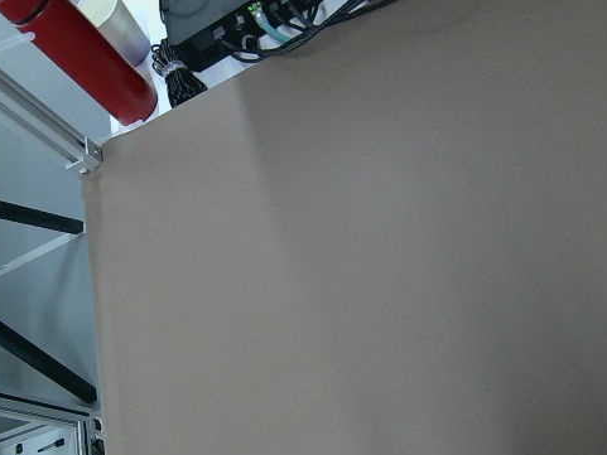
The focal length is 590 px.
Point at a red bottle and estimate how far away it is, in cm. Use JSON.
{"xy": [68, 39], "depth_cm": 63.2}
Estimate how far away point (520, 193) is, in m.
0.455
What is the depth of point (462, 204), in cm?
47.3
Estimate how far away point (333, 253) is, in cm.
51.3
